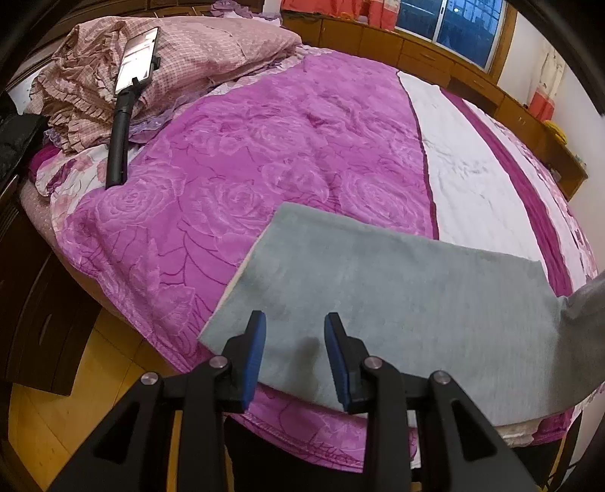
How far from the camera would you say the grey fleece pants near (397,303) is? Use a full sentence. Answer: The grey fleece pants near (397,303) sits 6.1 inches from the camera.
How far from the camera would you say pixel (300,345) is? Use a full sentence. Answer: Pixel (300,345) sits 5.3 inches from the camera.
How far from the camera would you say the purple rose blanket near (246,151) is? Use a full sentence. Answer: The purple rose blanket near (246,151) sits 10.0 inches from the camera.
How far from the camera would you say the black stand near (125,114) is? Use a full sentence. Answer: The black stand near (125,114) sits 8.3 inches from the camera.
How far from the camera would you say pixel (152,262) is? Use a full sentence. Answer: Pixel (152,262) sits 5.9 inches from the camera.
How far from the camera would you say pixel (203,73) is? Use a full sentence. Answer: Pixel (203,73) sits 12.5 inches from the camera.
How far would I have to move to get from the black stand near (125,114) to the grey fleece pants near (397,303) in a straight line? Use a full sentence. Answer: The straight-line distance between the black stand near (125,114) and the grey fleece pants near (397,303) is 15.3 inches.
